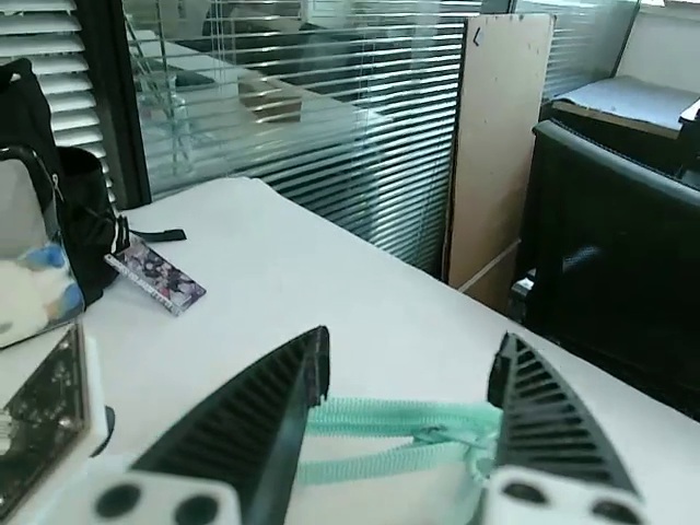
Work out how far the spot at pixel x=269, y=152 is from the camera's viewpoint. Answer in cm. 84.6
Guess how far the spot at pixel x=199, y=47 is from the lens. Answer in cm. 68.3
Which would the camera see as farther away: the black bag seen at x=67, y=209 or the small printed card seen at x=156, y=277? small printed card
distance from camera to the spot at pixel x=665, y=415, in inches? 17.8
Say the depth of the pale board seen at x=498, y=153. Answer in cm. 119.6
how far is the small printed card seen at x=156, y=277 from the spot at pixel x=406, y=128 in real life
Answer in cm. 69.1
